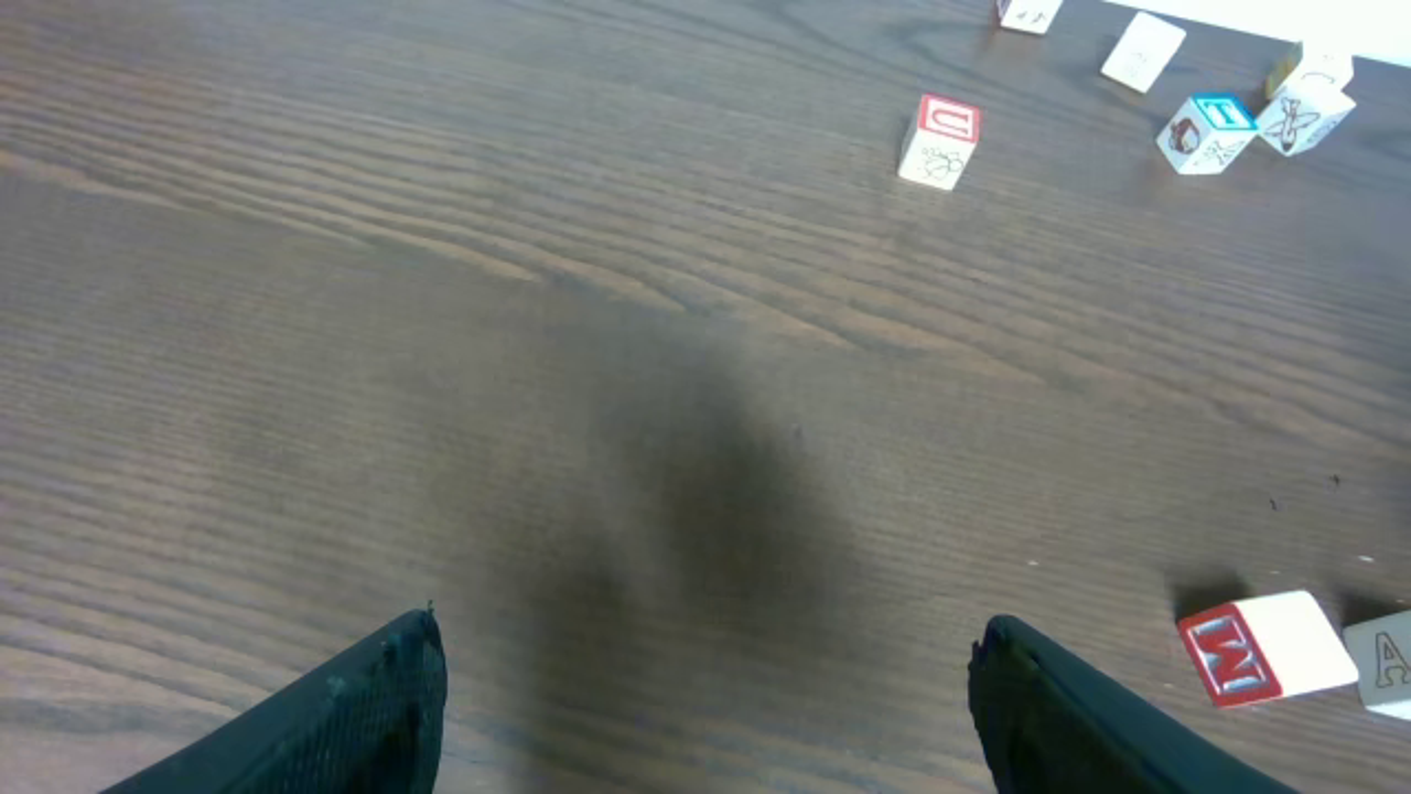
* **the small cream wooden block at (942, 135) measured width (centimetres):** 3.2
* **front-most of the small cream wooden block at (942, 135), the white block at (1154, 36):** small cream wooden block
